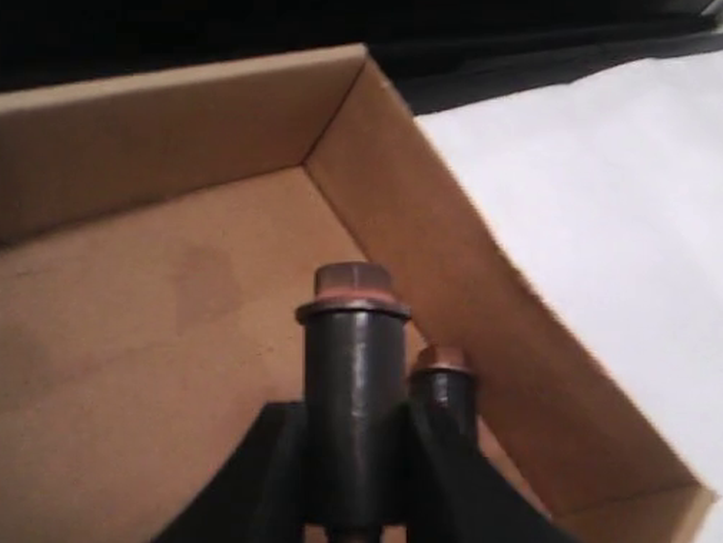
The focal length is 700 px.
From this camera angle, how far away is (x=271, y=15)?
239mm

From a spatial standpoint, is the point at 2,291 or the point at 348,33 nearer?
the point at 2,291

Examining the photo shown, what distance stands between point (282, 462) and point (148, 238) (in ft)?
0.326

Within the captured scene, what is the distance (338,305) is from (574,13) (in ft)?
1.038

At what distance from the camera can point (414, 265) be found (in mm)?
198

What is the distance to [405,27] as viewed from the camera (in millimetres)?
290

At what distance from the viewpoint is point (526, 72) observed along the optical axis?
12.66 inches

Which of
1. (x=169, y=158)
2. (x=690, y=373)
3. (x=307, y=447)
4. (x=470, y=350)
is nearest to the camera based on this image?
(x=307, y=447)

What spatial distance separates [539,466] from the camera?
19.4 cm

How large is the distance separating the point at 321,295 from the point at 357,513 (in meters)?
0.036

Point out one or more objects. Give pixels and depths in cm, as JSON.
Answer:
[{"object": "copper bolt", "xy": [350, 281], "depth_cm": 11.9}, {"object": "dark sleeve", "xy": [352, 383], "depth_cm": 11.0}, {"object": "cardboard box", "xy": [488, 281], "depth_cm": 18.2}]

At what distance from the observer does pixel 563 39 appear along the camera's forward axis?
0.358 meters

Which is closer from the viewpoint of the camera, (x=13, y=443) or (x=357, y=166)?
(x=13, y=443)

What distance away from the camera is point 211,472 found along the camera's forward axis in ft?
0.516

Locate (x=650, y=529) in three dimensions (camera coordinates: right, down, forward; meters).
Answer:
(0.064, 0.057, 0.160)

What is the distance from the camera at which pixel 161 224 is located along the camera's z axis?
181mm

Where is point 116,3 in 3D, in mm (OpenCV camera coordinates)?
(-68, -74, 196)

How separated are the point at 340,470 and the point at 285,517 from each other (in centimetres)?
1.4
